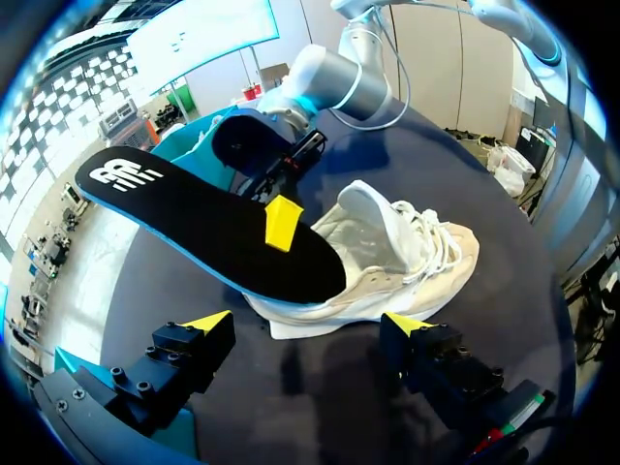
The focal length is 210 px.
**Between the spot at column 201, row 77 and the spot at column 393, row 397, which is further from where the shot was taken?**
The spot at column 201, row 77.

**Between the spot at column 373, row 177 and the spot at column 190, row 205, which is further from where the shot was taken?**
The spot at column 373, row 177.

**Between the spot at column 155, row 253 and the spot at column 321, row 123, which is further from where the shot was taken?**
The spot at column 321, row 123.

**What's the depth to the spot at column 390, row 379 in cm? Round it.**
~17 cm.

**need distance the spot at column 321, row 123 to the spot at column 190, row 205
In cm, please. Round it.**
~62 cm.

